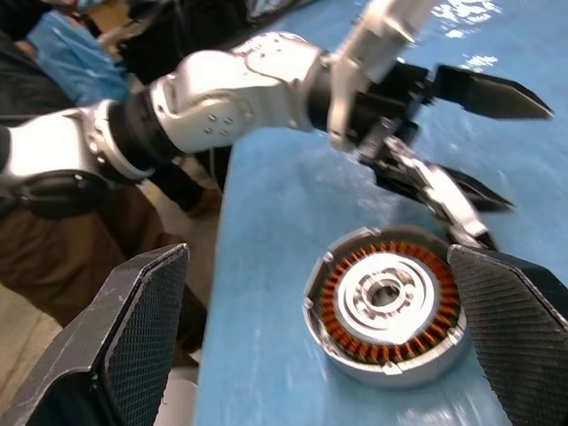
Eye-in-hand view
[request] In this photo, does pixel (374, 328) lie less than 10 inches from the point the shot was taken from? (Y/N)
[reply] Y
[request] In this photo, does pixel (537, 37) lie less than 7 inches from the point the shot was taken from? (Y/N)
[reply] N
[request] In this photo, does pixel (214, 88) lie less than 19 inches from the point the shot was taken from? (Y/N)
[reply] Y
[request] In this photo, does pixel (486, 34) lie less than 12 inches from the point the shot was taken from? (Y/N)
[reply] N
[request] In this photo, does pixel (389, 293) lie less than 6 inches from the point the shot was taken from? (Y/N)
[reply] N
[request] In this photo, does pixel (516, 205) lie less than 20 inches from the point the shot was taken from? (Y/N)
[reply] Y
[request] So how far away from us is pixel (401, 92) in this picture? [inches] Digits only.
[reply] 9.3
